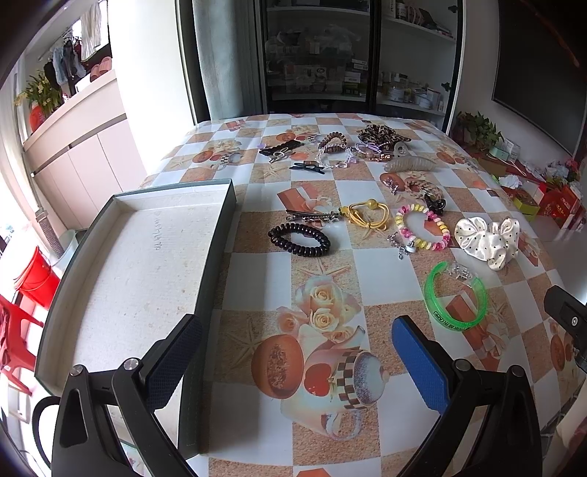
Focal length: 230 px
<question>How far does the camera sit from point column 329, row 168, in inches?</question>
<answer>13.4</answer>
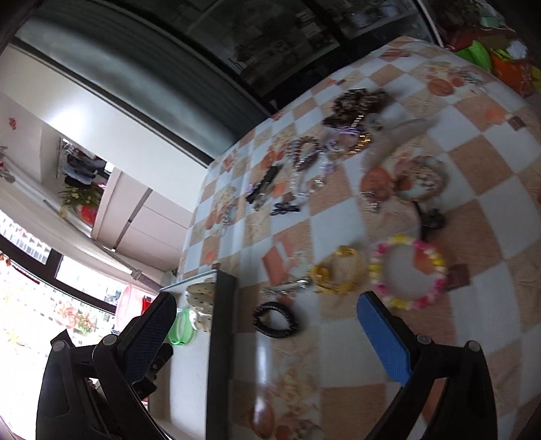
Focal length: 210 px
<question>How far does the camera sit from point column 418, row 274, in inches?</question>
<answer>5.8</answer>
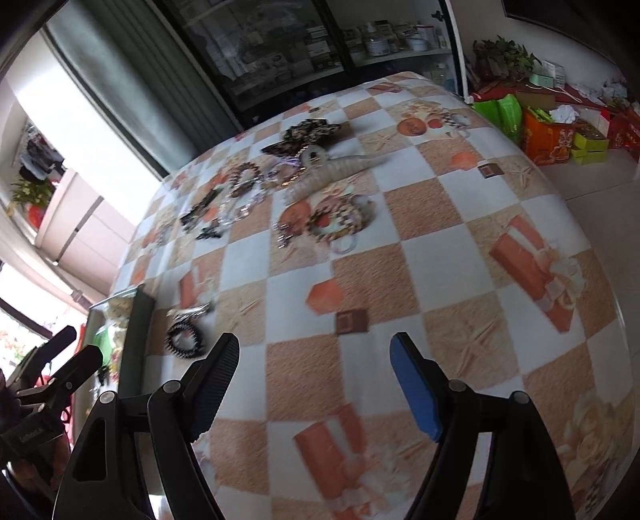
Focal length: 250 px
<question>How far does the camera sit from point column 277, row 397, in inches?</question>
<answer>6.8</answer>
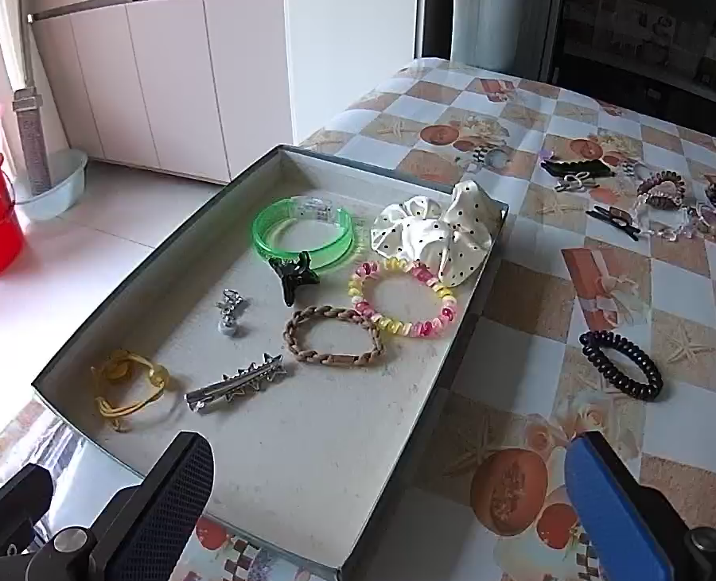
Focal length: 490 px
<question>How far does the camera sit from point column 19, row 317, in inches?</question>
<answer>43.9</answer>
